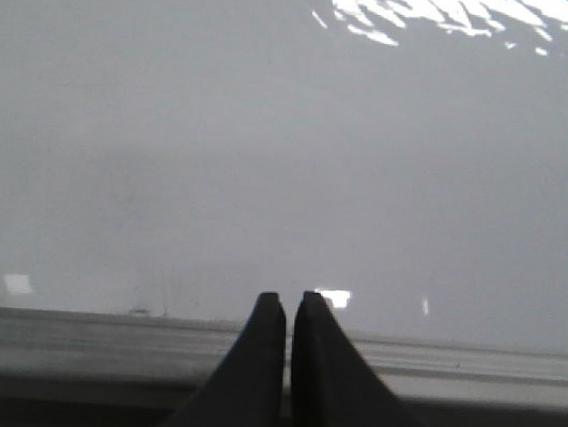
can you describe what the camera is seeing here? most of the view is a plain, pale grey surface with some bright streaks of glare in the top right corner. a grey ledge or rim runs across near the bottom, with a dark strip below it. two dark gripper fingers poke up from the bottom edge in the middle.
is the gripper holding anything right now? no, nothing visible
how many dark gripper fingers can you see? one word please two
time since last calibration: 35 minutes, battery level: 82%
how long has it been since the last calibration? it's been 35 minutes since the last calibration.
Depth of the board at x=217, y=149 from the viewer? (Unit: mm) 172 mm
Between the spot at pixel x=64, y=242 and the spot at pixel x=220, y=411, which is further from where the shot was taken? the spot at pixel x=64, y=242
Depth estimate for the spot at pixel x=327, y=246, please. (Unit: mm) 171 mm
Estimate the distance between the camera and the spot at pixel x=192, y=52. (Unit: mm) 173 mm
